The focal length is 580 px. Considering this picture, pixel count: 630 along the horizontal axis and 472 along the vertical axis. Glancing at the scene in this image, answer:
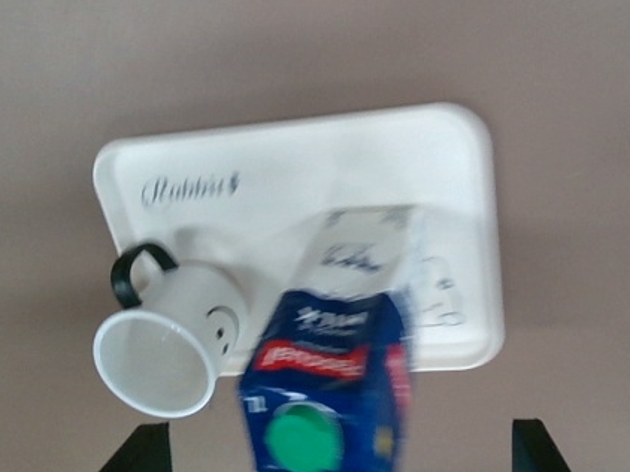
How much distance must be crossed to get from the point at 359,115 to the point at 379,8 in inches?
2.92

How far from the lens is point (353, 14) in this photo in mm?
382

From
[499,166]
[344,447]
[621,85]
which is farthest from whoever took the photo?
[499,166]

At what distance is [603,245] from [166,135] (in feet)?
1.12

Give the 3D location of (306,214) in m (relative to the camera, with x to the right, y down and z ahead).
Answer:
(-0.006, -0.017, 0.456)

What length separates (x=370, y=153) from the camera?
41.9 centimetres

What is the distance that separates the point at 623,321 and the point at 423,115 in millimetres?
227

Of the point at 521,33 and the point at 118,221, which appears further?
the point at 118,221

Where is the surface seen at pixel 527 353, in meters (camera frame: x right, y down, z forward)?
(0.176, 0.097, 0.464)

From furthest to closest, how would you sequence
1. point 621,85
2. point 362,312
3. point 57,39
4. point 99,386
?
1. point 99,386
2. point 57,39
3. point 621,85
4. point 362,312

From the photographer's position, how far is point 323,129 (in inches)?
16.57

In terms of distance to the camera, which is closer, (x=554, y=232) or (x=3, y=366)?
(x=554, y=232)

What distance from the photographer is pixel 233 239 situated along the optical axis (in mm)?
483

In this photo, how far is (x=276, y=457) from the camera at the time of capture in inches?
11.52

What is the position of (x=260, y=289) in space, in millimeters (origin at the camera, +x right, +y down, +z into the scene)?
(-45, 44, 498)

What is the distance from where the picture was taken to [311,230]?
1.511ft

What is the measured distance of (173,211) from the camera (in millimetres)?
487

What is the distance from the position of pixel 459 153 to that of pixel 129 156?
0.26 m

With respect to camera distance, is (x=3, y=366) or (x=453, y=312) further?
(x=3, y=366)

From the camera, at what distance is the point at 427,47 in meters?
0.38

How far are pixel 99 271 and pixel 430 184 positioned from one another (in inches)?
12.13

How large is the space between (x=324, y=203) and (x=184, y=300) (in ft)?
0.42

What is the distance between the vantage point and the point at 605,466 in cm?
49.6
